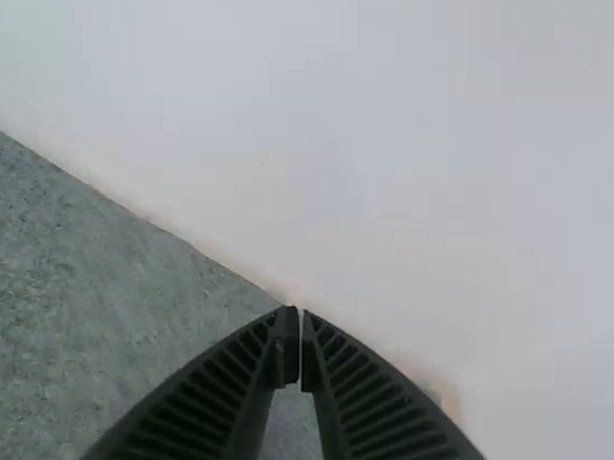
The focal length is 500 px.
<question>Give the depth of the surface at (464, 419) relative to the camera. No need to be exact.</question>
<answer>around 62 centimetres</answer>
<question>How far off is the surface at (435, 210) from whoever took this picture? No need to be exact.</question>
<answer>around 48 centimetres</answer>
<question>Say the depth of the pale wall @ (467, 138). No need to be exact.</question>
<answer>around 42 centimetres</answer>
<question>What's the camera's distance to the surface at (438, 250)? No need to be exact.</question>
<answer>around 51 centimetres</answer>
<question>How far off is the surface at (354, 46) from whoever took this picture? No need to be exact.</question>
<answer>around 39 centimetres</answer>
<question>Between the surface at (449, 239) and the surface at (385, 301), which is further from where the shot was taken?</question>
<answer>the surface at (385, 301)</answer>
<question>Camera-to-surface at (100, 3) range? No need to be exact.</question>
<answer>around 40 centimetres</answer>
